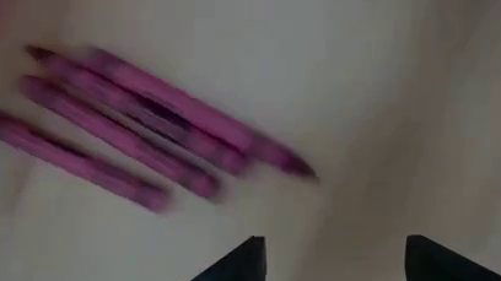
[request] Are my finger tips less than 60 millimetres off from the magenta crayon at 5,127?
[reply] no
